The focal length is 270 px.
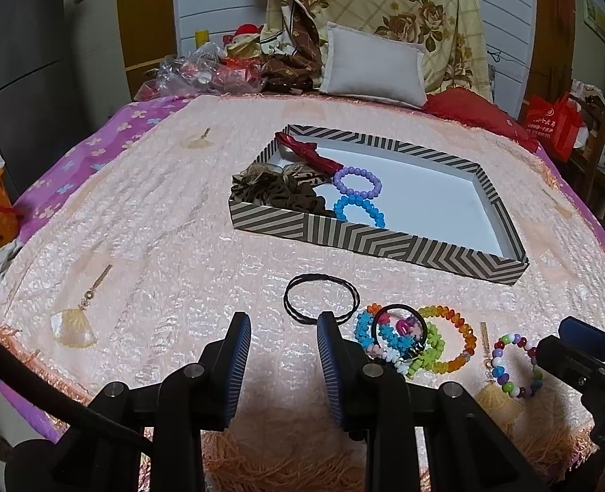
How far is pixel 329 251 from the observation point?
266 mm

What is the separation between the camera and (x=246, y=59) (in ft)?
2.77

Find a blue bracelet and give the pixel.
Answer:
(358,209)

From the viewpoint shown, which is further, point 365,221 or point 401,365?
point 365,221

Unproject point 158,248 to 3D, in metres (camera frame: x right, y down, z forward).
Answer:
(-0.152, 0.003, 0.257)

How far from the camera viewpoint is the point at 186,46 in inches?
36.83

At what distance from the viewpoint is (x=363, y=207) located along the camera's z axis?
0.31 m

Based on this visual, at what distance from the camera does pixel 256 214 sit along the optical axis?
0.26m

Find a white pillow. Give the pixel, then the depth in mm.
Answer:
[373,66], 827 mm

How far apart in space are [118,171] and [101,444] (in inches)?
18.61

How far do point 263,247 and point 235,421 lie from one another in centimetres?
16.5

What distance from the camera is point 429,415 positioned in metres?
0.06

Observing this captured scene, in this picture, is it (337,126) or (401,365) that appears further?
(337,126)

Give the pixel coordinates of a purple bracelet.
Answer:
(358, 182)

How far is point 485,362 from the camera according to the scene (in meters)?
0.18

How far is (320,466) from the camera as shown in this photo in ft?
0.42

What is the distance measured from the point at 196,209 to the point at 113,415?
0.28 metres

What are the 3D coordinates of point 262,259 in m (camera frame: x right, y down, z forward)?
(-0.038, 0.013, 0.255)

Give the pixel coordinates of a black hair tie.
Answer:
(322, 298)

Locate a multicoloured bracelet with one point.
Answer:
[515,366]

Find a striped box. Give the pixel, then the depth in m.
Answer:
(377, 237), 0.242 m

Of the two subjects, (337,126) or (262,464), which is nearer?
(262,464)

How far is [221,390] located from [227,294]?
15.9 centimetres
